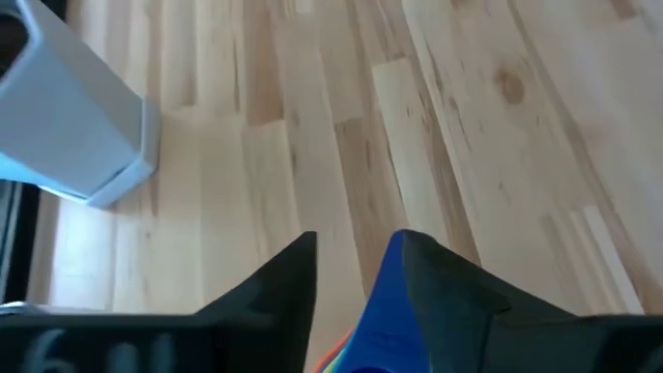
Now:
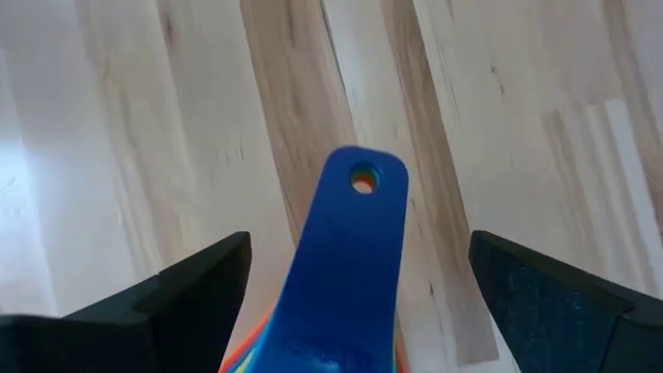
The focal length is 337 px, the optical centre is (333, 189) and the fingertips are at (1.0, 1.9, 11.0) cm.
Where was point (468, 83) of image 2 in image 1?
[484, 194]
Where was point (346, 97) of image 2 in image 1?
[402, 201]
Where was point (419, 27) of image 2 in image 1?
[448, 157]
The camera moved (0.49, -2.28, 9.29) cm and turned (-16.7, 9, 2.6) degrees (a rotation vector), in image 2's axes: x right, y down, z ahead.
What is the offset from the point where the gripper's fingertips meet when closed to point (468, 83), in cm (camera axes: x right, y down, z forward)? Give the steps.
Same point in image 1: (484, 194)
Lens distortion: small
Corrected for the turn = (484, 194) rotated by (16.7, -9, -2.6) degrees = (426, 90)
Parallax in x = 426 - 468 = -42 px
Pixels from centre = 426 - 333 = 93 px
Depth = (focal length × move right - pixels from centre × move ahead) / parallax = (337 × 0.49 - 93 × 9.29) / (-42) = (165.13 - 863.97) / (-42) = -698.84 / (-42) = 16.6 cm
Right of the camera = (x - centre x) × depth / focal length = (468 - 333) × 16.6 / 337 = 6.6 cm
Down from the camera = (y - centre y) × depth / focal length = (83 - 189) × 16.6 / 337 = -5.2 cm
Offset = (right, down, depth) - fingertips = (6.6, -5.2, 16.6) - (1.0, 1.9, 11.0) = (5.6, -7.1, 5.6) cm
Between the fingers? no
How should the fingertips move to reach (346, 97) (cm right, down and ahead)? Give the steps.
Same point in image 1: (402, 201)
Lens distortion: small
Corrected for the turn = (402, 201) rotated by (16.7, -9, -2.6) degrees = (347, 99)
Parallax in y = 99 - 97 = 2 px, too small to triangulate
Depth ≈ 17.3 cm
Right of the camera = (x - centre x) × depth / focal length = (346 - 333) × 17.3 / 337 = 0.7 cm
Down from the camera = (y - centre y) × depth / focal length = (97 - 189) × 17.3 / 337 = -4.7 cm
Offset = (right, down, depth) - fingertips = (0.7, -4.7, 17.3) - (1.0, 1.9, 11.0) = (-0.3, -6.6, 6.3) cm
Between the fingers? no
